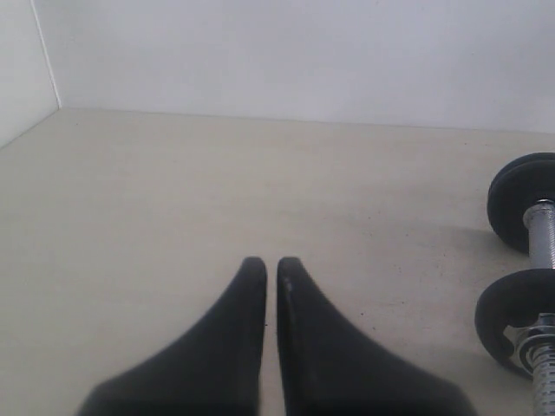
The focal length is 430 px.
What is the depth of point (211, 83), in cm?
64.8
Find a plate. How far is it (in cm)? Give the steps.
Position in the image: (525, 202)
Edge pixels: (520, 157), (520, 251)
Apparent span = 251 - 157 = 94 px
Real span ≈ 8.7 cm
Depth = focal length * real span / apparent span = 430 * 8.7 / 94 = 39.8 cm
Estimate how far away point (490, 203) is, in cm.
39.1
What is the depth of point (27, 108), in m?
0.631
